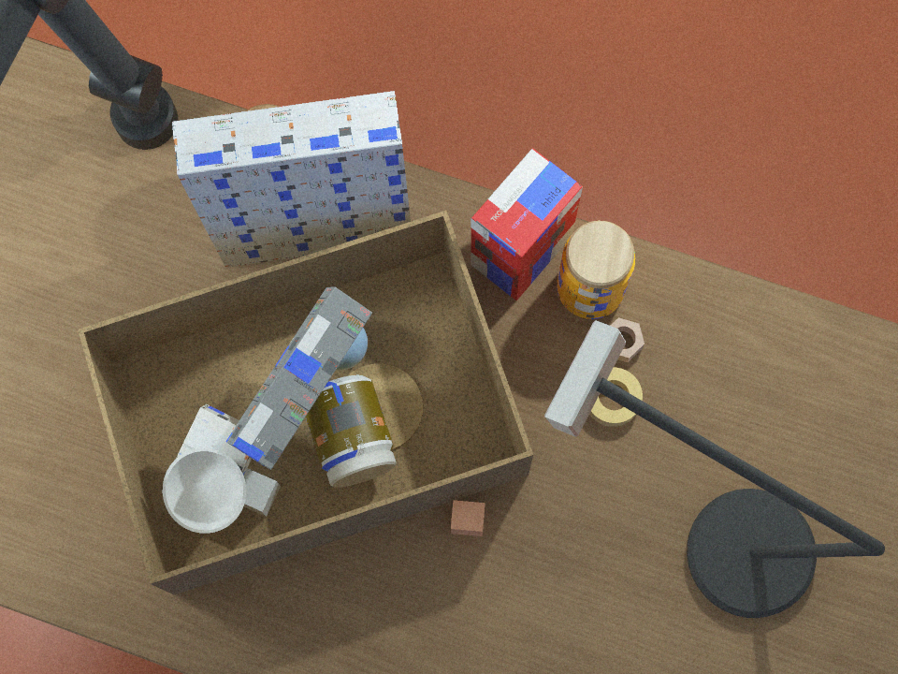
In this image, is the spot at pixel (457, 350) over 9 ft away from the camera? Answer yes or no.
no
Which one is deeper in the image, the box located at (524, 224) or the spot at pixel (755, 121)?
the spot at pixel (755, 121)
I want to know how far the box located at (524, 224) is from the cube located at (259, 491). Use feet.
1.2 ft
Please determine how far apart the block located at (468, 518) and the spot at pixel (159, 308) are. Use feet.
1.2 ft
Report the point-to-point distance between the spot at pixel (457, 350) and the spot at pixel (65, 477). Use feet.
1.4 ft
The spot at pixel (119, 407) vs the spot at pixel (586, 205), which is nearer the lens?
the spot at pixel (119, 407)
